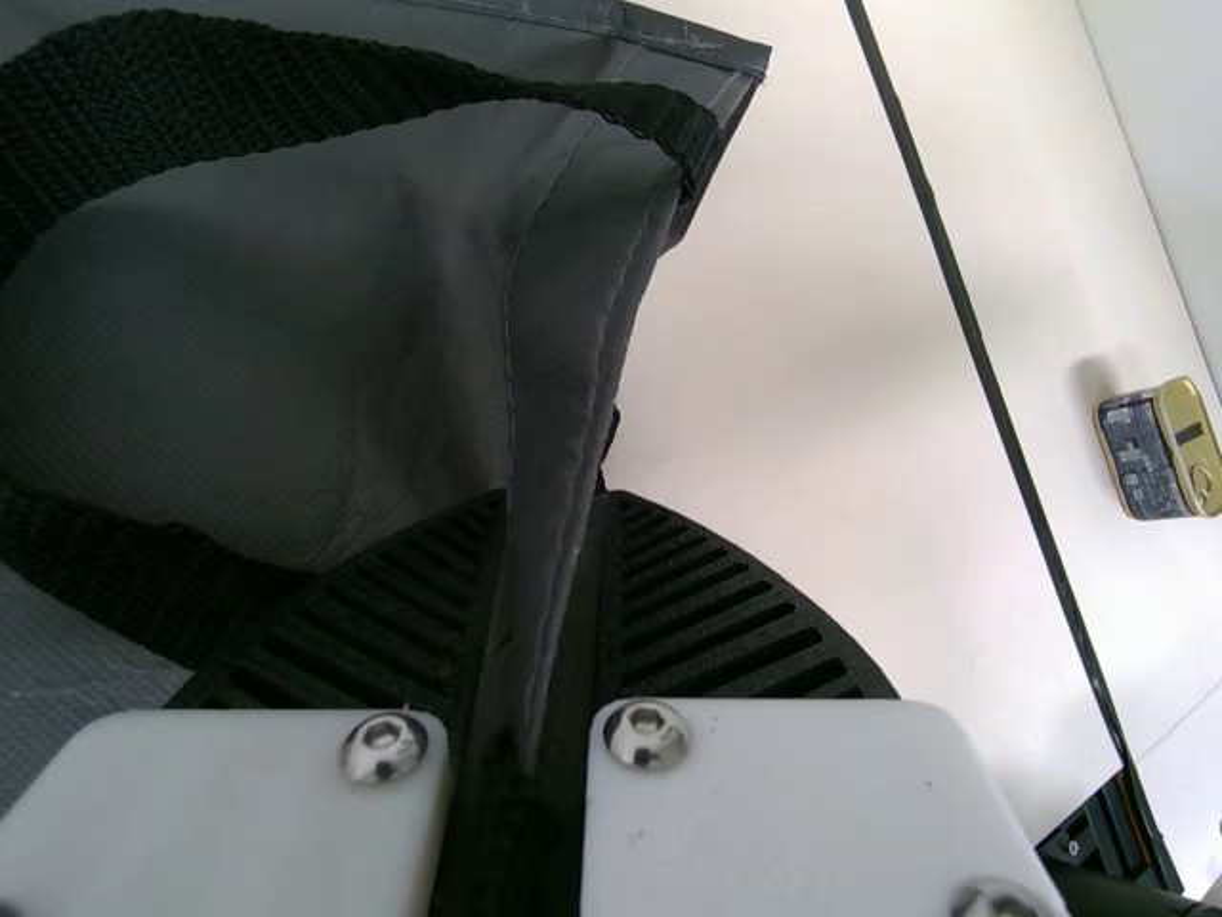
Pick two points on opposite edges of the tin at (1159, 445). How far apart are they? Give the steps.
Real span ≈ 9.2 cm
Endpoints: (1142, 392), (1184, 517)
Span in pixels = sqrt((1184 - 1142)^2 + (517 - 392)^2) = 132 px
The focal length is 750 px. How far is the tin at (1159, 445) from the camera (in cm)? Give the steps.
Depth = focal length * real span / span in pixels = 750 * 9.2 / 132 = 52.3 cm
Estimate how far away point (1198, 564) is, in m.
0.589
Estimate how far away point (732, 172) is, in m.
0.423
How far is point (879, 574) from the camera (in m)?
0.418
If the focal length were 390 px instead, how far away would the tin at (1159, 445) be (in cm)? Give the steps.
Depth = focal length * real span / span in pixels = 390 * 9.2 / 132 = 27.2 cm
